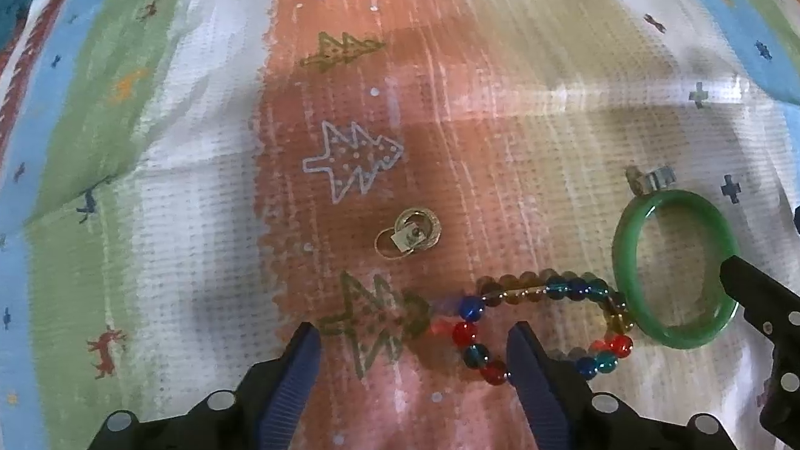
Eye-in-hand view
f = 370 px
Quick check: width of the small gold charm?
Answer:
approx. 16 millimetres
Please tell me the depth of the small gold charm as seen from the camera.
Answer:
approx. 144 millimetres
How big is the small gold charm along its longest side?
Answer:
approx. 26 millimetres
